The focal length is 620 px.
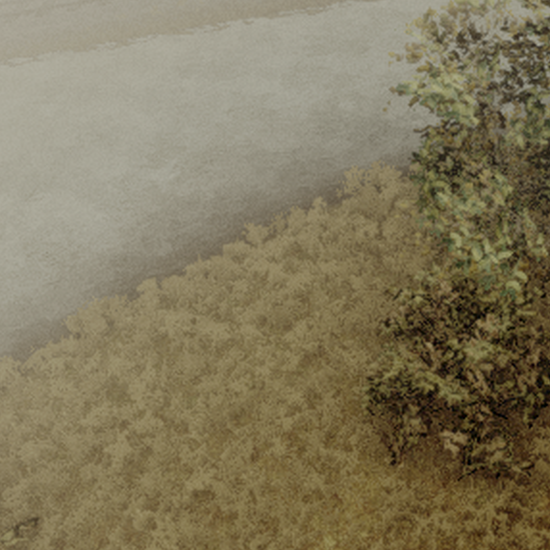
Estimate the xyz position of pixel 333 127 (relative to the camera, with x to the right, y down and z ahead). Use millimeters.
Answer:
(1773, -4403, 17699)

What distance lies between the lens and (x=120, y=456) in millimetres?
11982

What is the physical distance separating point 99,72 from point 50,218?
8.48 metres

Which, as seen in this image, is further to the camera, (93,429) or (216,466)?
(93,429)

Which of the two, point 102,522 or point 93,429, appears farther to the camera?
point 93,429

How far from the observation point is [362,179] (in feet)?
51.7

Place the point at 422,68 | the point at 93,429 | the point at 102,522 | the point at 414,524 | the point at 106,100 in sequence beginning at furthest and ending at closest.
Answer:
the point at 106,100 > the point at 93,429 > the point at 102,522 > the point at 414,524 > the point at 422,68

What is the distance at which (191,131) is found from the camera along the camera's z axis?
1936cm

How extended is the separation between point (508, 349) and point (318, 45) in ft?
52.6

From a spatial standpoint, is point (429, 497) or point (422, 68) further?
point (429, 497)

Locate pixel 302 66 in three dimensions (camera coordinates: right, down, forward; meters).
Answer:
(1.00, -7.30, 20.58)

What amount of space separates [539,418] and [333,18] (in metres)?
17.8

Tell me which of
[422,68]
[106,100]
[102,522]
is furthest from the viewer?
[106,100]

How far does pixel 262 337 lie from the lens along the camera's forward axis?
1305 cm

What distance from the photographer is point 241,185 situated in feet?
55.3

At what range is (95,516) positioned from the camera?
11.6 meters

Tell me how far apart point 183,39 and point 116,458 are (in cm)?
1765

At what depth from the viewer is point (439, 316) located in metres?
9.00

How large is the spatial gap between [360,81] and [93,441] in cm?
1287

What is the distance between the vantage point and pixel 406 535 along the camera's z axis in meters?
10.1

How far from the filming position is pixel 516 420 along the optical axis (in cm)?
1032

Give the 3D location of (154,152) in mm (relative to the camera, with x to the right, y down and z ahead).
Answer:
(-3580, -3836, 19039)

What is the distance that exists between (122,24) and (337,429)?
20.3m
